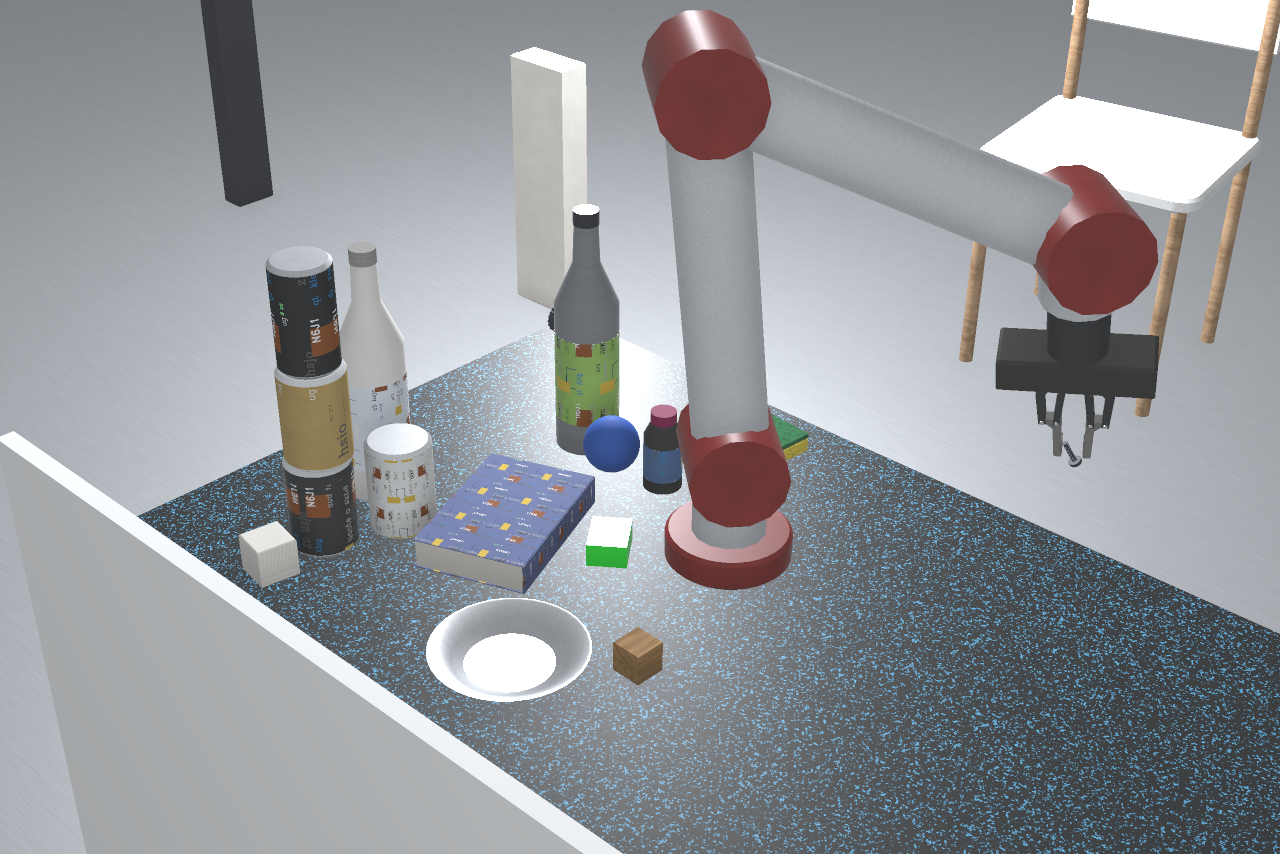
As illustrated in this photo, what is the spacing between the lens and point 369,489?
1836 millimetres

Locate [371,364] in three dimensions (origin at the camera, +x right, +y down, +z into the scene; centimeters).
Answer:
(-29.1, -6.8, 182.5)

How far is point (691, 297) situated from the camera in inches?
64.66

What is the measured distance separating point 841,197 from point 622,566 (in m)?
2.578

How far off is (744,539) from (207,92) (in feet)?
11.538

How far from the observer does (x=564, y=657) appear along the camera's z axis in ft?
5.468

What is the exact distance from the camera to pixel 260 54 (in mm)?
5133

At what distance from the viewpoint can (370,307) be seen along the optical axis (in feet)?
5.955

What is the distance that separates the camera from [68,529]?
168.8cm

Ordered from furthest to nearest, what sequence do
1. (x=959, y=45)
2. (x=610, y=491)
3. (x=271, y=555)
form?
(x=959, y=45), (x=610, y=491), (x=271, y=555)

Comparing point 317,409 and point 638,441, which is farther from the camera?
point 638,441

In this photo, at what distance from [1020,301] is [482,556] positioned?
2.250 meters

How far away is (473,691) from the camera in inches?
63.44

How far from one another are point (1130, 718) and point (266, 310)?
8.131ft

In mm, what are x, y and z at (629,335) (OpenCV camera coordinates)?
(-22, -195, 3578)

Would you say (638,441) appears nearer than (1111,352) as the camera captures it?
No

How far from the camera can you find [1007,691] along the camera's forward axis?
1641 millimetres
